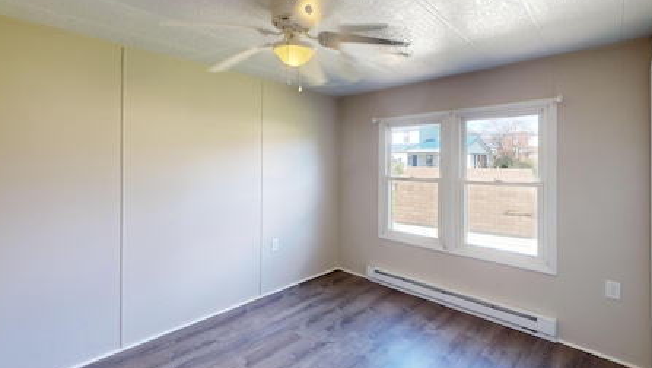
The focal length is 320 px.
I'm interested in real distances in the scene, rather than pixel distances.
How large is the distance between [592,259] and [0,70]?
4.16m

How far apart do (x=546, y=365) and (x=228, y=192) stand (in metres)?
2.86

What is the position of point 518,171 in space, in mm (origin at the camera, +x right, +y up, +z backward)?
(1693, 120, -2768)

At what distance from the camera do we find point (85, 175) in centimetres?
228

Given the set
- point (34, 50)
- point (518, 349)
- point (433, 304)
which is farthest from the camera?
point (433, 304)

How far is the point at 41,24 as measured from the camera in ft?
6.64

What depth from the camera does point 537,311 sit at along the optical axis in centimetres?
267

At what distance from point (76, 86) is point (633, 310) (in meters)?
4.14

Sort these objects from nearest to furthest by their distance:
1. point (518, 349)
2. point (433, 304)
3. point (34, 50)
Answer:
1. point (34, 50)
2. point (518, 349)
3. point (433, 304)

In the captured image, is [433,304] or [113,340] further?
[433,304]

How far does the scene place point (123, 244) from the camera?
2.48 m

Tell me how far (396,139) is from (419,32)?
1.75 meters

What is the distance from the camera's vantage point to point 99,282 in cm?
239

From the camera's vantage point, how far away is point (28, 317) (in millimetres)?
2123

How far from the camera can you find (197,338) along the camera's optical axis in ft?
8.85

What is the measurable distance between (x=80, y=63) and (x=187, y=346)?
7.23ft

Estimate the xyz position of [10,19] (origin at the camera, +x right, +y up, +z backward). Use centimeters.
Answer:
(-192, 101, -193)

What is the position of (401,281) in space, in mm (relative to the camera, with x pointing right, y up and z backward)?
(831, -1033, -3547)

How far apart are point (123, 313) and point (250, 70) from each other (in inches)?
88.7

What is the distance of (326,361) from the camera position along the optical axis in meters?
2.39

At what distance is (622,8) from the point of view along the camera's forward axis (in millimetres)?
1684

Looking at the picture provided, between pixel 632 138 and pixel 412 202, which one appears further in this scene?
pixel 412 202

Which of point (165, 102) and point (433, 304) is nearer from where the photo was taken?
point (165, 102)
